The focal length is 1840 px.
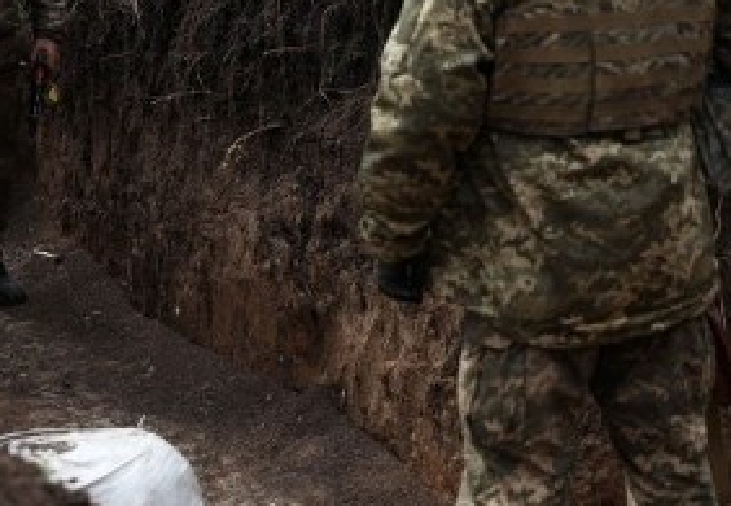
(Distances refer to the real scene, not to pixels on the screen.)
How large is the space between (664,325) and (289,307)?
247cm

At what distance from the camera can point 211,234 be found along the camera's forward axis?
266 inches

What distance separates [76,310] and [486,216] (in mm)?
3885

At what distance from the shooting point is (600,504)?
489 centimetres

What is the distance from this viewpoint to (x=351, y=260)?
588 centimetres

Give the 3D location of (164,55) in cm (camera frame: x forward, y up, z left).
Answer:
(708, 76, 78)

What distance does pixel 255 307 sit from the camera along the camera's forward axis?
649cm

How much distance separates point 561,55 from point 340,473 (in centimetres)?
225

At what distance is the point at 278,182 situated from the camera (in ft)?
20.6

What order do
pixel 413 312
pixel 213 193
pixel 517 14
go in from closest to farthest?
pixel 517 14
pixel 413 312
pixel 213 193

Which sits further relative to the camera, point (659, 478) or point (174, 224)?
point (174, 224)

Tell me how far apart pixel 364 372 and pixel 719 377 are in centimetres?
168

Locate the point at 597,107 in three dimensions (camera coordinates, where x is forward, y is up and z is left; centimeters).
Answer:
(384, 30, -48)

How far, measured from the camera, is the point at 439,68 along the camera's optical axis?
3.75m

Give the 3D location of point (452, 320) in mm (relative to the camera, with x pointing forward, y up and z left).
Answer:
(5269, -192, -247)

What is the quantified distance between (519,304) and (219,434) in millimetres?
2546

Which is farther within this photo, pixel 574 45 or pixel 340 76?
pixel 340 76

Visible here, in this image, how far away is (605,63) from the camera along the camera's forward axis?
383 centimetres

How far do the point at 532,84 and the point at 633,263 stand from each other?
434 mm

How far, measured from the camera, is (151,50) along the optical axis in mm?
7132

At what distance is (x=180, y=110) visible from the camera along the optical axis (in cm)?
695

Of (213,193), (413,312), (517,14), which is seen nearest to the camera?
(517,14)

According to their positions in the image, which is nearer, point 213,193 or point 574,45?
point 574,45
